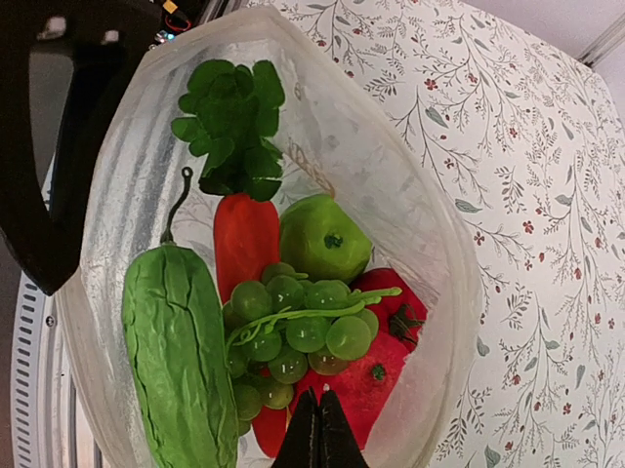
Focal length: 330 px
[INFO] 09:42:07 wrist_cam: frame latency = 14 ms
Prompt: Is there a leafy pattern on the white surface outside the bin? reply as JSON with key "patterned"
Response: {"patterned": true}

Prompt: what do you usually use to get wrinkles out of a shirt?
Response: a clothes iron

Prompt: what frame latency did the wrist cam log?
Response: The logged frame latency was 14 ms.

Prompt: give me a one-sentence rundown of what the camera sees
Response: A translucent container holding assorted red and green fruits and vegetables sits by a white surface with a floral print, with dark gripper parts at the frame edges.

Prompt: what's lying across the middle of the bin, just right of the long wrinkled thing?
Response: It's a bunch of green grapes.

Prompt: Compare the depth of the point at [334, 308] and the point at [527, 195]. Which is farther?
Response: point at [527, 195]

